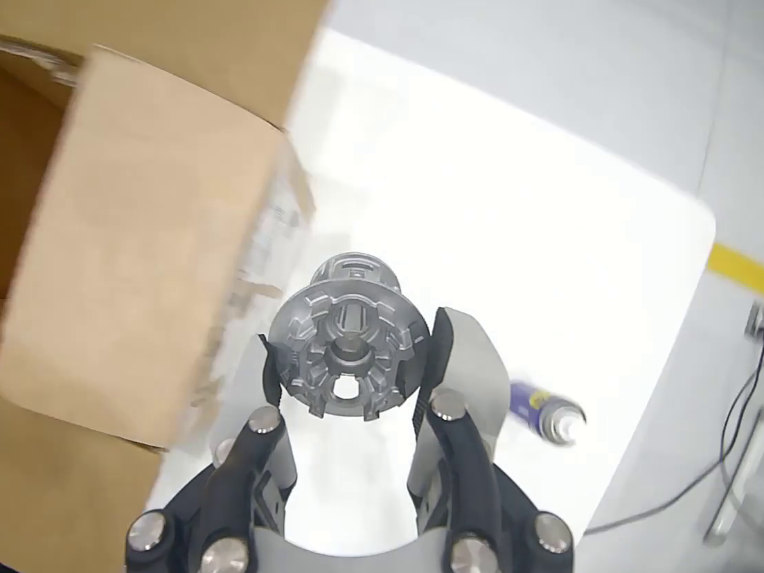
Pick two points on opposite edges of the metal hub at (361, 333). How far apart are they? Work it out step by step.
Actual size ≈ 5.1 cm
Edges: (298, 400), (401, 293)
Size in the image = √((401 − 298)² + (400 − 293)²) = 149 px
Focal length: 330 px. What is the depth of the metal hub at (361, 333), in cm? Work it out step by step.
Distance = focal length × actual size ÷ size in the image = 330 × 5.1 ÷ 149 = 11.3 cm
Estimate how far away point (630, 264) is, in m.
0.38
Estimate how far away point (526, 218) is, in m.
0.38
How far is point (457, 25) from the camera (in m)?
0.99
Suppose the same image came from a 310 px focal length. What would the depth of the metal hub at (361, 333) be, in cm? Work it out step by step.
Distance = focal length × actual size ÷ size in the image = 310 × 5.1 ÷ 149 = 10.6 cm
